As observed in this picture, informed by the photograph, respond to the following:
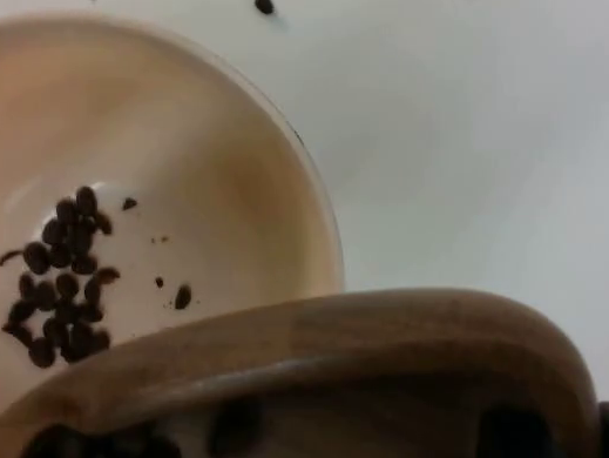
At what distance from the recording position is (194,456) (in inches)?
4.91

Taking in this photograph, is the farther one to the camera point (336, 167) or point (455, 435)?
point (336, 167)

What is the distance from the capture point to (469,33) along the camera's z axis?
357 mm

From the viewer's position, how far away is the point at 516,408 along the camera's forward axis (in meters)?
0.11

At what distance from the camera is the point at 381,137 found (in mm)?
348

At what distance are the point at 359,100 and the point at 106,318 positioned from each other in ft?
0.52

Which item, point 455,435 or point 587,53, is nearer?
point 455,435

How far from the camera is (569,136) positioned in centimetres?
36.2

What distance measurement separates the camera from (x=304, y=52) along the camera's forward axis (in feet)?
1.13

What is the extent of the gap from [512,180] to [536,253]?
1.48 inches

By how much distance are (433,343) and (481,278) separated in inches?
10.20

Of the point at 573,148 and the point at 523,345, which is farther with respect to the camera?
the point at 573,148

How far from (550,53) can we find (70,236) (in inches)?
9.72

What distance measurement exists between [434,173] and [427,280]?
0.170 ft

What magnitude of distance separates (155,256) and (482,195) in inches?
6.31

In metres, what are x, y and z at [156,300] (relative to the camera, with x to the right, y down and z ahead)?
(-0.068, 0.033, 0.327)

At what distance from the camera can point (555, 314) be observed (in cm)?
35.5

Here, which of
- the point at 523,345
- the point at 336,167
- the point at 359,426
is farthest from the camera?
the point at 336,167

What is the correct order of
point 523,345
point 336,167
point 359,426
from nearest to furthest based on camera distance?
1. point 523,345
2. point 359,426
3. point 336,167

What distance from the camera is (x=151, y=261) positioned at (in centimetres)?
32.9

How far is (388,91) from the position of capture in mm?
350

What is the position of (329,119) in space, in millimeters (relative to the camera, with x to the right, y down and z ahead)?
(12, -52, 345)

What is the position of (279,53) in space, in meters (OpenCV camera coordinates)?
(-0.012, -0.083, 0.343)
